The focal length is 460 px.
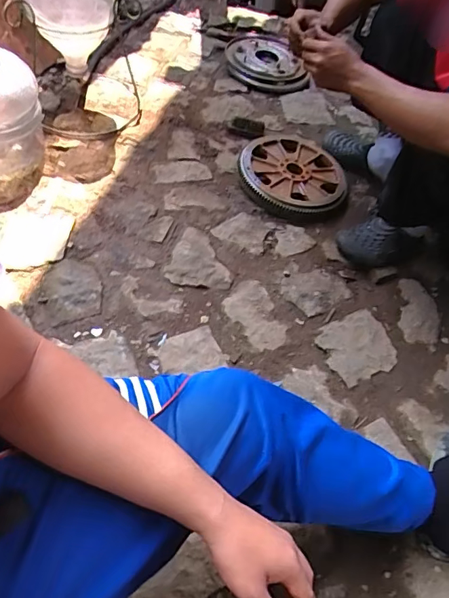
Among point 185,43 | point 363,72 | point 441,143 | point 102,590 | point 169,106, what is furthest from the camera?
point 185,43

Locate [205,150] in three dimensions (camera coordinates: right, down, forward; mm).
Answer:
(-57, -458, 1425)

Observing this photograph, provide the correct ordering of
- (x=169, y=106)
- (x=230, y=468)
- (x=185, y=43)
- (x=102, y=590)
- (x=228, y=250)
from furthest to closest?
(x=185, y=43)
(x=169, y=106)
(x=228, y=250)
(x=230, y=468)
(x=102, y=590)

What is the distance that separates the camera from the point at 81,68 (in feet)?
4.20

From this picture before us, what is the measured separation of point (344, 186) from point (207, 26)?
0.92 metres

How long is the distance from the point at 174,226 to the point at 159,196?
0.11 meters

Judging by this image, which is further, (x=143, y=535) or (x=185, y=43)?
(x=185, y=43)

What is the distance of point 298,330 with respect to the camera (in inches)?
41.57

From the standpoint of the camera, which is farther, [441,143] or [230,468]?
[441,143]

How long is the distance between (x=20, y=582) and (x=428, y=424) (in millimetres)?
810

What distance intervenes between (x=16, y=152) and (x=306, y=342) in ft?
2.99

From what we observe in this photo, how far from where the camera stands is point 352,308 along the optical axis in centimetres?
110.6

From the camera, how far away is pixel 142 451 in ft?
1.45

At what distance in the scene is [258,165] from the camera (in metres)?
1.31

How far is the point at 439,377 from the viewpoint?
3.352 feet

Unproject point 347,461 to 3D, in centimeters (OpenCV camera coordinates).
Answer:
(17.1, 22.6, 64.5)

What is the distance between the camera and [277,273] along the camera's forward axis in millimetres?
1160

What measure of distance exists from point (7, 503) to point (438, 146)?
94.5 centimetres

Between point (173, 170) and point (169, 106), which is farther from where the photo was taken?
point (169, 106)

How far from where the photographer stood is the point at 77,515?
0.44 meters

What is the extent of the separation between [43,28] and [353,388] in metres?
1.11

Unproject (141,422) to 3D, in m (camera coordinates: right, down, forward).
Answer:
(-0.083, 0.122, 0.461)

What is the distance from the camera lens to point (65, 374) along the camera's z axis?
0.44m
